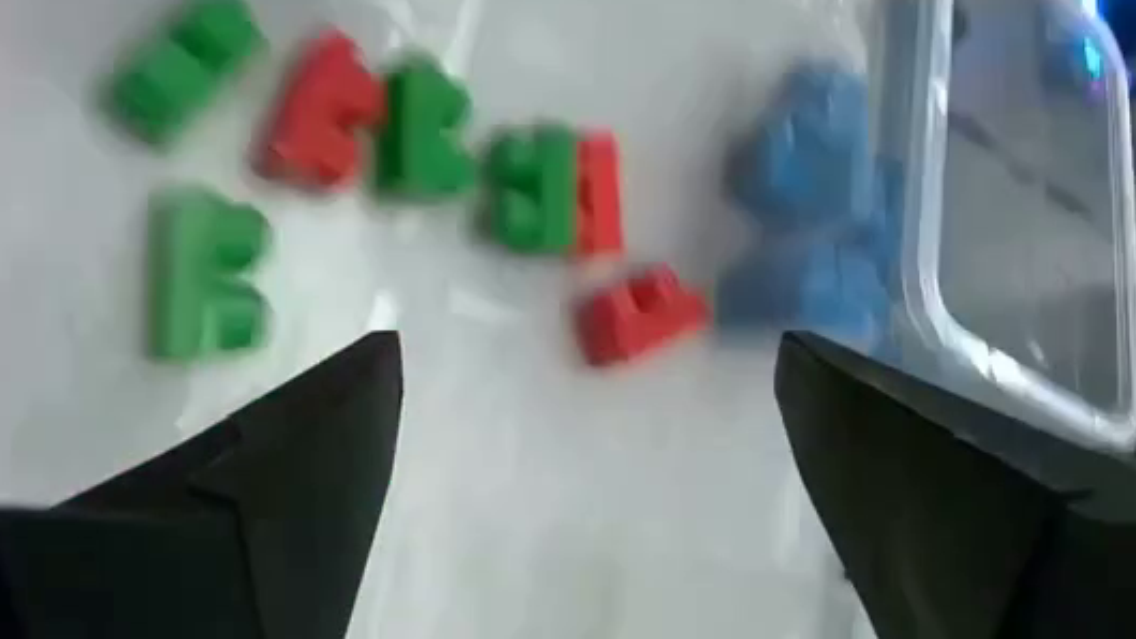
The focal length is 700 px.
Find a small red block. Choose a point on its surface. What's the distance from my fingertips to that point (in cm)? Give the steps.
Where the fingertips would meet: pixel (586, 374), depth ≈ 10.9 cm
Small red block: pixel (599, 153), depth ≈ 35.5 cm
Forward = object depth − fingertip depth = 35.5 − 10.9 = 24.6 cm
Right of the fingertips ≈ 3.0 cm
Down from the fingertips ≈ -7.0 cm
Total distance = √(forward² + right² + down²) = √(24.6² + 3.0² + (-7.0)²) = 25.8 cm
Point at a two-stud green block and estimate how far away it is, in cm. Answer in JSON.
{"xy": [178, 67], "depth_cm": 25.4}
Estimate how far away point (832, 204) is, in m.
0.388
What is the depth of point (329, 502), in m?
0.077
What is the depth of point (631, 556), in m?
0.356
